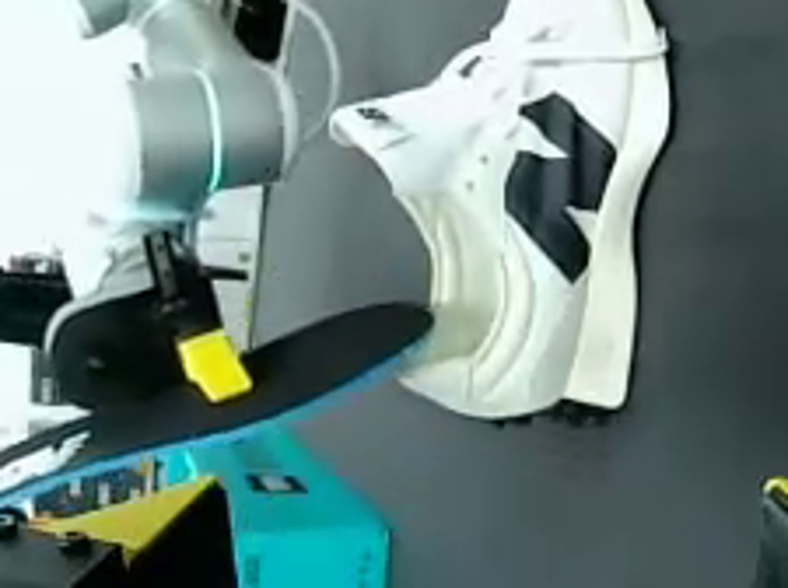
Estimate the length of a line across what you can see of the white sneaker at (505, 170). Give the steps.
Actual size: about 21.3 cm
Opposite edges: (493, 32), (528, 412)
Size in the image = sqrt((528 - 493)^2 + (412 - 32)^2) = 382 px
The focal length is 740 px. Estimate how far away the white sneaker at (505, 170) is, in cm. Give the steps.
Depth = focal length * actual size / size in the image = 740 * 21.3 / 382 = 41.3 cm
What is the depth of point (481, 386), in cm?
38.0
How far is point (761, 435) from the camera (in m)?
0.319
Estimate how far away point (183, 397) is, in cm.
33.1
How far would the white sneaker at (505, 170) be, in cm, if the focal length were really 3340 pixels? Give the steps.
Depth = focal length * actual size / size in the image = 3340 * 21.3 / 382 = 186.2 cm
